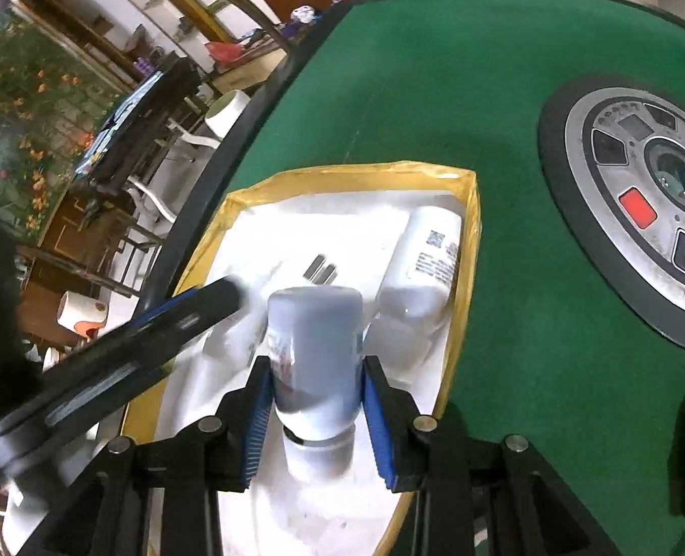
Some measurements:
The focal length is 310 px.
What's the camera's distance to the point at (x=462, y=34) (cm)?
Close to 25.4 cm.
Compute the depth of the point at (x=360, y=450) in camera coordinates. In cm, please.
That's 14.4 cm.
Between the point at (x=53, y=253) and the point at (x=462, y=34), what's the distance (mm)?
About 1799 mm apart.
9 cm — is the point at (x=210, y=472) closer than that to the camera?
Yes.
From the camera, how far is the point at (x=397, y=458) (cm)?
Depth: 6.9 cm.
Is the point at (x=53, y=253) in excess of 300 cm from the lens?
No.
